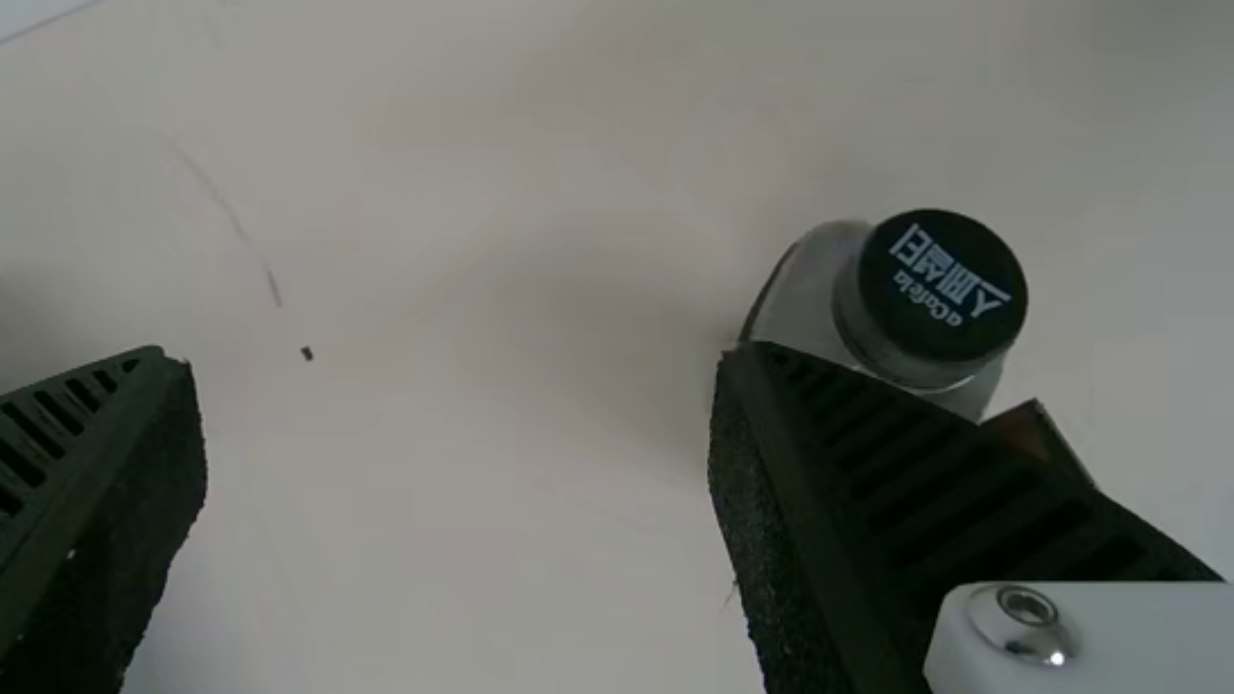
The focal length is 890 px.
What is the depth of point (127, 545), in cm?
9.5
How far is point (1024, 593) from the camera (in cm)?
6.9
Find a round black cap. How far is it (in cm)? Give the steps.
Position in the image: (939, 281)
Opposite edges: (858, 278), (1026, 296)
Size in the image = sqrt((1026 - 858)^2 + (296 - 278)^2) = 169 px
True size: about 3.7 cm
Distance from the camera = focal length * true size / size in the image = 890 * 3.7 / 169 = 19.5 cm
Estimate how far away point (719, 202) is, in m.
0.39
